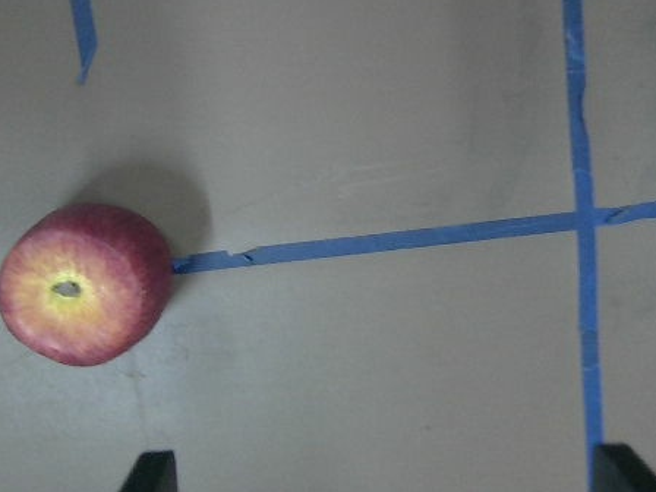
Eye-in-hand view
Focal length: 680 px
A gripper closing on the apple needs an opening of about 8 centimeters.
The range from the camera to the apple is 30 centimeters.
